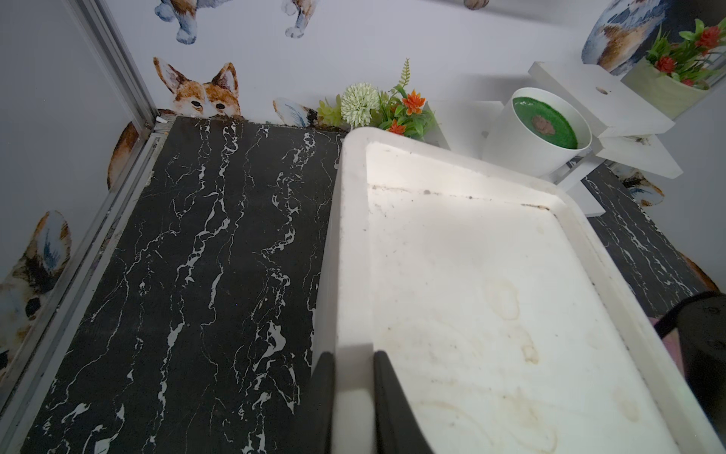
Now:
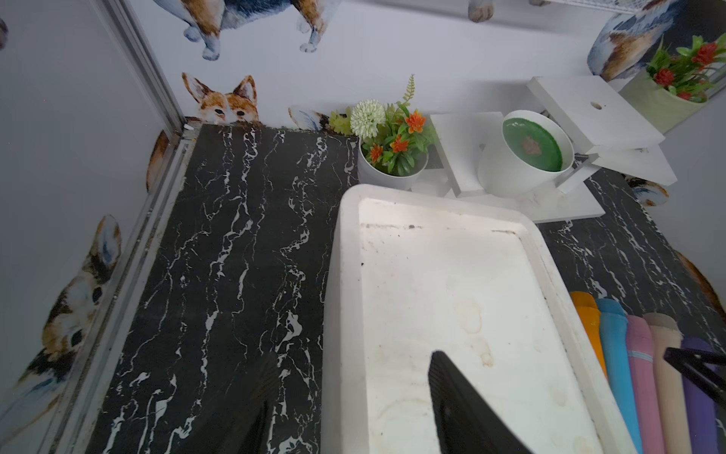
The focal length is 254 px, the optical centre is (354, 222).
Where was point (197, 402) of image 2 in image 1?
[151, 439]
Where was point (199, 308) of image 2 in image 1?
[161, 320]
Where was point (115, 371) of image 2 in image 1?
[44, 403]
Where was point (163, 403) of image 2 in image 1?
[105, 443]
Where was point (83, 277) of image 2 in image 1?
[13, 285]
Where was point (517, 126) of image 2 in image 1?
[526, 105]
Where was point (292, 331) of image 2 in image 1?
[273, 346]
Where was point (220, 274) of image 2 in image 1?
[189, 279]
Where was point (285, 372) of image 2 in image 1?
[264, 396]
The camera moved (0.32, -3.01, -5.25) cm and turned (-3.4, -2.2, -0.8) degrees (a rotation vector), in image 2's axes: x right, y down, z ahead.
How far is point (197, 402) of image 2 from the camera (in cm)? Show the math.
Match in image 1: (151, 439)
Lens distortion: small, but non-square pixels can throw off triangulation
Depth ≈ 33.7 cm
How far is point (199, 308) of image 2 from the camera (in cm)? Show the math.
Match in image 1: (161, 320)
Lens distortion: small
With the camera's turn undone = (161, 320) rotated by (3.4, 2.2, 0.8) degrees = (178, 298)
Parallax in x = 178 − 199 = -21 px
Pixels from centre = 178 − 354 = -176 px
Depth = (focal length × move right − pixels from centre × move ahead) ÷ parallax = (254 × 0.32 − (-176) × (-5.25)) ÷ (-21) = (81.28 − 924) ÷ (-21) = -842.72 ÷ (-21) = 40.1 cm
